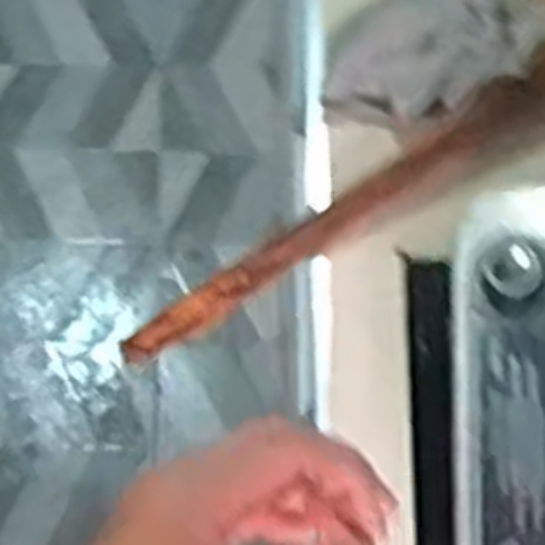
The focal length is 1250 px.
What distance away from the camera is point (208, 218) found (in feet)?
5.995

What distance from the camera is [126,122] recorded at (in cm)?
181.9

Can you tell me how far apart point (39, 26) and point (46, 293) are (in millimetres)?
432

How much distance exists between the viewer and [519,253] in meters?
0.831

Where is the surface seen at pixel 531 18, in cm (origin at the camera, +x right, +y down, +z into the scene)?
(20.2, -19.9, 98.7)

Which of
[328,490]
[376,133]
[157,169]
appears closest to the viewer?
[328,490]

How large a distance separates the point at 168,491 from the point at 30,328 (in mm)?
1432

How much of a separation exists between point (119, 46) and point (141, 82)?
114 millimetres

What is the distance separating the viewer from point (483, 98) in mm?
979

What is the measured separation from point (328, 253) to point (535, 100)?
202mm

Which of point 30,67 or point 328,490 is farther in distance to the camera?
point 30,67

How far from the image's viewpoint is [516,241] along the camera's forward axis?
2.734ft

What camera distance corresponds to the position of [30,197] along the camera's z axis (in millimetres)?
1816

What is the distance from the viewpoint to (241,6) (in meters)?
1.936

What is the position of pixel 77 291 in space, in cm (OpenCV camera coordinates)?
(-28.0, 2.8, 178.7)

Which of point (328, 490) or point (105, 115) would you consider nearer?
point (328, 490)

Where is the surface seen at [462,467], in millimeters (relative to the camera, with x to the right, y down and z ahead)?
(117, 120, 807)

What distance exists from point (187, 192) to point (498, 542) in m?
1.107

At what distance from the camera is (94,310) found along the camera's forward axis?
178.1cm

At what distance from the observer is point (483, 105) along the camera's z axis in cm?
98.2

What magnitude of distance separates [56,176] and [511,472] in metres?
1.139

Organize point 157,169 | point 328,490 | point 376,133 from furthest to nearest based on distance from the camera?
1. point 157,169
2. point 376,133
3. point 328,490
